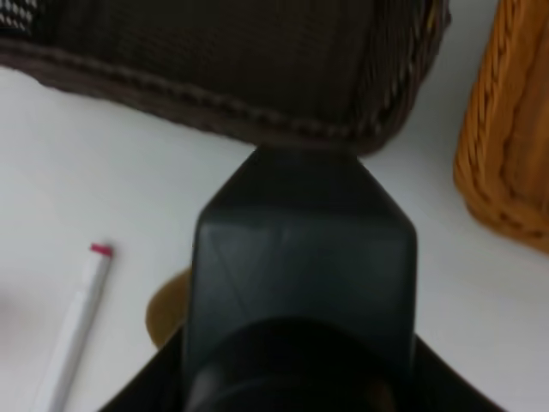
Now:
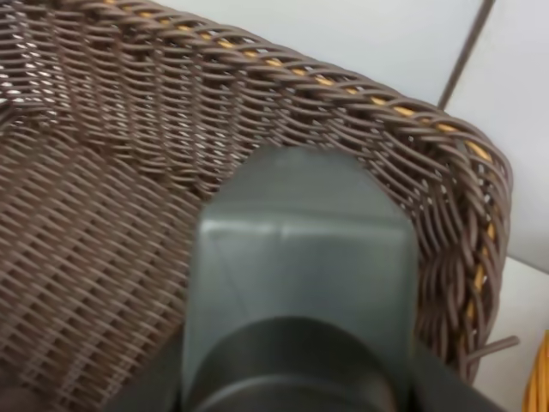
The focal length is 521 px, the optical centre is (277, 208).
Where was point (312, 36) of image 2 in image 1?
out of view
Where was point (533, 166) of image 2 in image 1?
out of view
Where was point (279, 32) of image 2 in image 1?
out of view
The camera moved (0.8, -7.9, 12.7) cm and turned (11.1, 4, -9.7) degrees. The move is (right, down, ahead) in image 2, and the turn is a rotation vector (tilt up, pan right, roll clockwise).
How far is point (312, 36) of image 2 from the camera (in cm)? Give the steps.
In image 1: out of view, so can't triangulate
Depth by eye ≈ 32.3 cm
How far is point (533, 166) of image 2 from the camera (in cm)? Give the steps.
In image 1: out of view, so can't triangulate
Depth by eye ≈ 28.5 cm
